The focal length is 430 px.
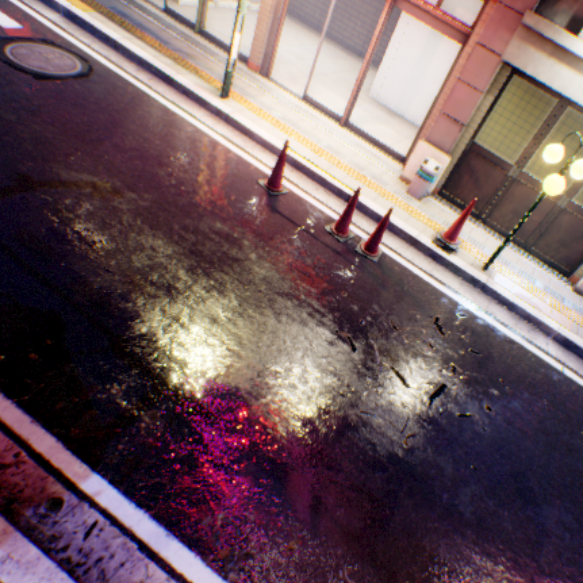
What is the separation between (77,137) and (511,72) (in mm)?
6829

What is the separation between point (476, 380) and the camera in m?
5.45

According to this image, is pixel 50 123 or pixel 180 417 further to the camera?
pixel 50 123

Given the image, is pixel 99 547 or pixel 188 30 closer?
pixel 99 547

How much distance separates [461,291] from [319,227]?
254cm

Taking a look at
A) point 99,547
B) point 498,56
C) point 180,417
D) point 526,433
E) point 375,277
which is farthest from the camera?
point 498,56

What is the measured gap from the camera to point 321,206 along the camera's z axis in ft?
24.2

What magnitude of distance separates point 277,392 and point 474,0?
9.97m

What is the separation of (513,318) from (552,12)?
473 centimetres

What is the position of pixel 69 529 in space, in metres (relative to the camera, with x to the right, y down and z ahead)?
(-1.53, 1.67, 3.18)

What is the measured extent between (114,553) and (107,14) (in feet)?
33.8

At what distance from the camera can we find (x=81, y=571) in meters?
3.02

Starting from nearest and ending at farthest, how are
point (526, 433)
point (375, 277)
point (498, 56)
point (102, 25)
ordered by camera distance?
point (526, 433) < point (375, 277) < point (498, 56) < point (102, 25)

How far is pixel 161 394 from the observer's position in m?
4.12

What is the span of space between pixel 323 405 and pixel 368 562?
1.51 meters

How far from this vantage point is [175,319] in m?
4.78

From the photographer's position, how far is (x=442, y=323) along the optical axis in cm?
609

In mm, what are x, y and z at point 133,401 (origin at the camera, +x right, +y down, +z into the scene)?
(-1371, 979, 4004)

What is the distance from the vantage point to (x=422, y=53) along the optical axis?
10.5 m

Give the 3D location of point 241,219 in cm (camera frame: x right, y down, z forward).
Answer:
(-68, -102, 642)

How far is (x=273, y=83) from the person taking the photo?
10.1 metres

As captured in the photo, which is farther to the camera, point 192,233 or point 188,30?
point 188,30

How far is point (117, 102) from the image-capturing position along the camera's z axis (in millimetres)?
7707
